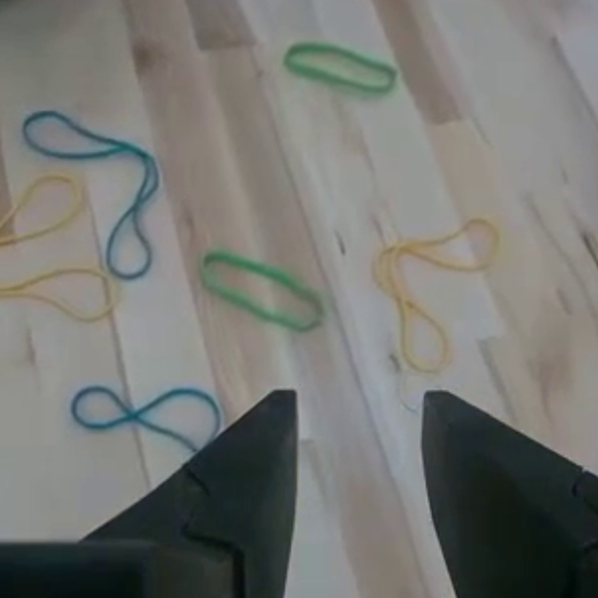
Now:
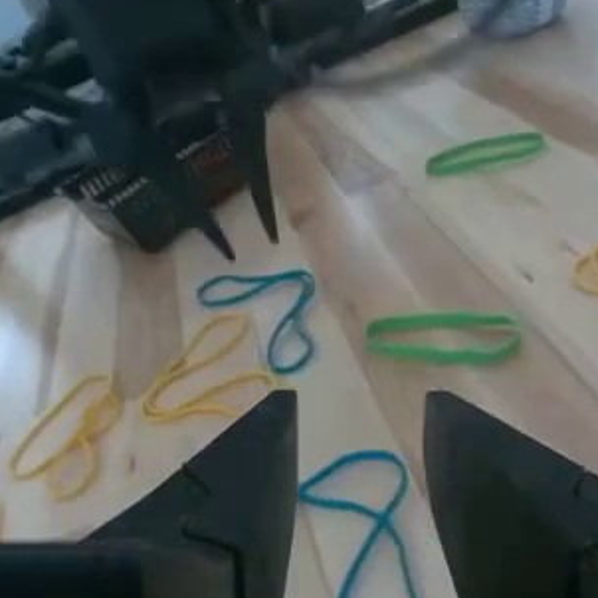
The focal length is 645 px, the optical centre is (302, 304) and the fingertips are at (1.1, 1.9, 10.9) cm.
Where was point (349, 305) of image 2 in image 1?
[187, 216]
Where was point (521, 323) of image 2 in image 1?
[327, 297]
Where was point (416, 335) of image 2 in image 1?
[245, 277]
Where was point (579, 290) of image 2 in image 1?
[374, 279]
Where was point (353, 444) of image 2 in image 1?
[181, 379]
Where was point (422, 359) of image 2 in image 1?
[246, 307]
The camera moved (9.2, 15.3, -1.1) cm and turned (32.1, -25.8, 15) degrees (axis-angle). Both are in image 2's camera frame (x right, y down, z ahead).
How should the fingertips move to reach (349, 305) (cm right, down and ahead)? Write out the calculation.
In image 1: (187, 216)
Lens distortion: small
With the camera's turn undone = (187, 216) rotated by (-32.1, 25.8, -15) degrees = (524, 596)
Shift in y = 596 - 305 = 291 px
Pixels from centre = 596 - 304 = 292 px
Depth = (focal length * move down - pixels from centre * move ahead) / shift = (645 * 15.3 - 292 * (-1.1)) / 291 = (9868.5 - (-321.2)) / 291 = 10189.7 / 291 = 35.0 cm
Right of the camera = (x - centre x) * depth / focal length = (349 - 302) * 35.0 / 645 = 2.6 cm
Down from the camera = (y - centre y) * depth / focal length = (305 - 304) * 35.0 / 645 = 0.1 cm
From the fingertips = (right, down, depth) - fingertips = (2.6, 0.1, 35.0) - (1.1, 1.9, 10.9) = (1.5, -1.8, 24.1) cm
Between the fingers? no
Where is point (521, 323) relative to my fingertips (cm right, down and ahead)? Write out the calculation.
In image 1: (327, 297)
Lens distortion: small
With the camera's turn undone = (327, 297) rotated by (-32.1, 25.8, -15) degrees = (742, 674)
Shift in y = 674 - 323 = 351 px
Pixels from centre = 674 - 304 = 370 px
Depth = (focal length * move down - pixels from centre * move ahead) / shift = (645 * 15.3 - 370 * (-1.1)) / 351 = (9868.5 - (-407)) / 351 = 10275.5 / 351 = 29.3 cm
Right of the camera = (x - centre x) * depth / focal length = (521 - 302) * 29.3 / 645 = 9.9 cm
Down from the camera = (y - centre y) * depth / focal length = (323 - 304) * 29.3 / 645 = 0.9 cm
From the fingertips = (right, down, depth) - fingertips = (9.9, 0.9, 29.3) - (1.1, 1.9, 10.9) = (8.8, -1.0, 18.4) cm
Between the fingers? no
